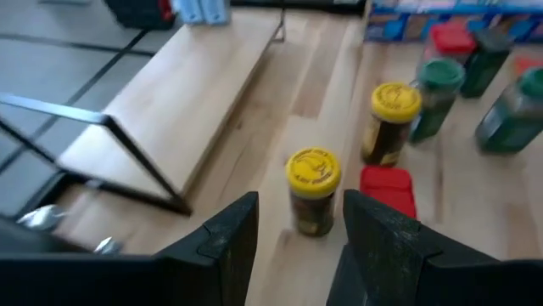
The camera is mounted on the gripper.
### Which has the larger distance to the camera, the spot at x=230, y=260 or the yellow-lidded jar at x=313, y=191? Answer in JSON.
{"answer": "yellow-lidded jar at x=313, y=191"}

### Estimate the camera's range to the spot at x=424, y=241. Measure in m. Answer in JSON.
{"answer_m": 0.064}

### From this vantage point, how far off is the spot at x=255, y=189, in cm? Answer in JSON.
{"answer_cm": 36.3}

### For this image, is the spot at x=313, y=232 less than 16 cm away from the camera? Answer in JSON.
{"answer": false}

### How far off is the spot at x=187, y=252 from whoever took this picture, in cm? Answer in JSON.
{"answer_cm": 6.1}

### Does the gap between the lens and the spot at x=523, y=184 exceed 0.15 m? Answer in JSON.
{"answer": true}

